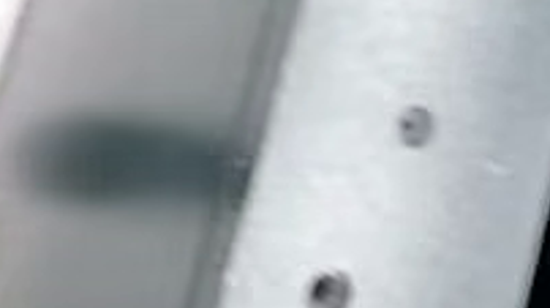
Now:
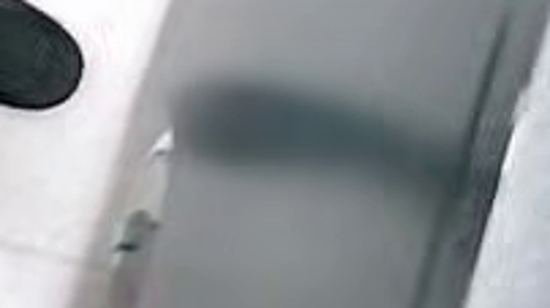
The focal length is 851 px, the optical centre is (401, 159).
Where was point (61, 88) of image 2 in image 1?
out of view
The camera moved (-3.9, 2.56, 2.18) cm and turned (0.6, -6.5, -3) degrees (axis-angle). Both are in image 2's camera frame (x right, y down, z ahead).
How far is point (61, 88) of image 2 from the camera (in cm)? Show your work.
Same point in image 1: out of view, so can't triangulate
Depth: about 55.5 cm
